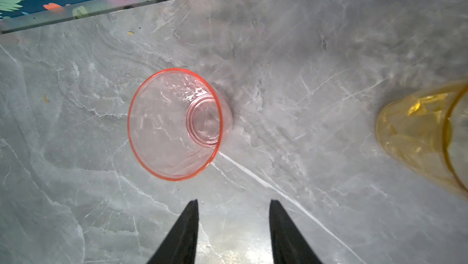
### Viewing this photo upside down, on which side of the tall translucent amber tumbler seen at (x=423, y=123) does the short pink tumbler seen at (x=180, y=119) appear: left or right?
right

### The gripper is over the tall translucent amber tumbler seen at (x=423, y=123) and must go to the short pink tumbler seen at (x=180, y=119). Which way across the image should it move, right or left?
left

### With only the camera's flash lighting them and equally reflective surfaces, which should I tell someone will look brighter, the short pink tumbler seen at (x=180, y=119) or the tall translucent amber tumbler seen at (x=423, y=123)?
the tall translucent amber tumbler

